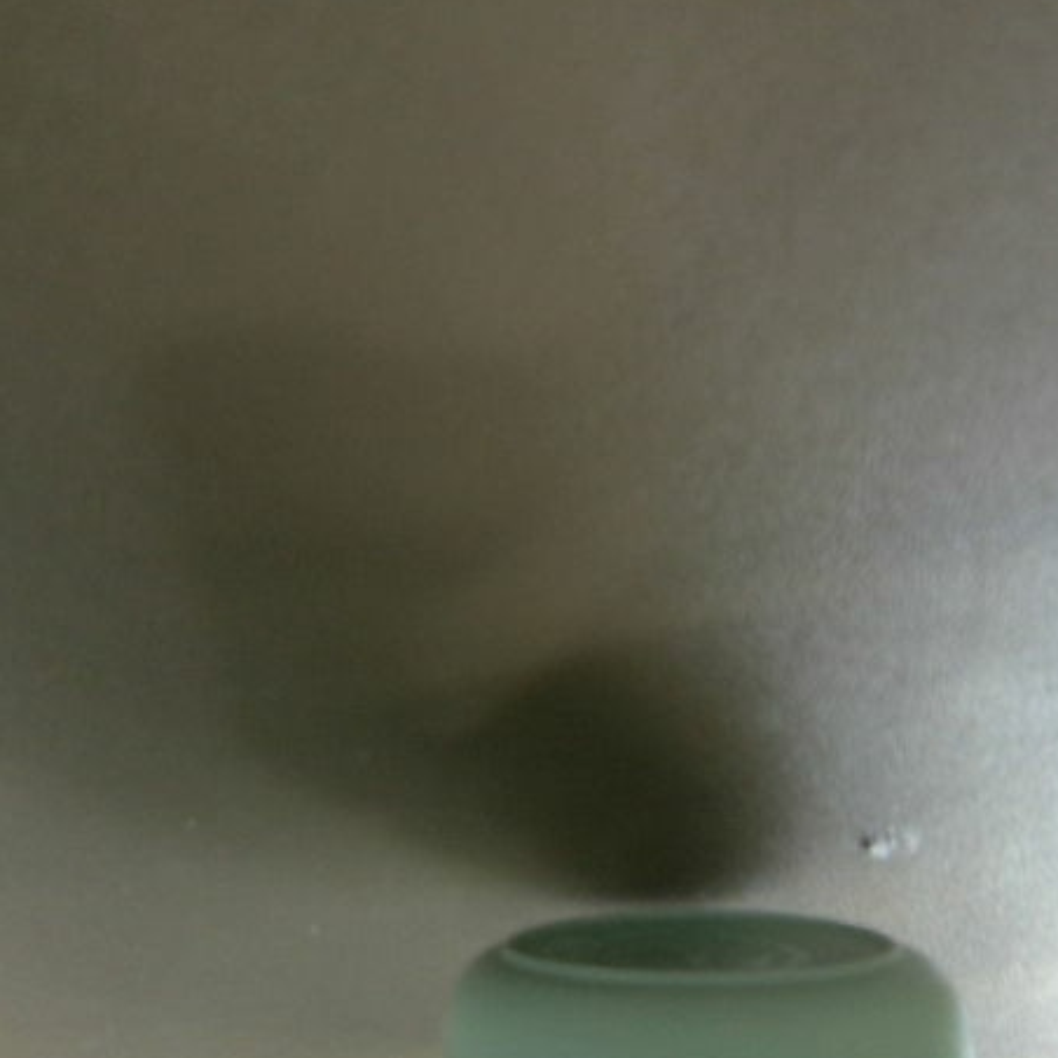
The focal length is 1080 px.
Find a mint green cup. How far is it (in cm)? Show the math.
Position in the image: (642, 1012)
Endpoints: (452, 1011), (958, 1011)
Size in pixels = 958 - 452 = 506 px
Real size ~ 5.0 cm
Depth = focal length * real size / size in pixels = 1080 * 5.0 / 506 = 10.7 cm
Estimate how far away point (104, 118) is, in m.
0.063
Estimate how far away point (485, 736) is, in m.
0.114
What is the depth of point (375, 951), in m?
0.160
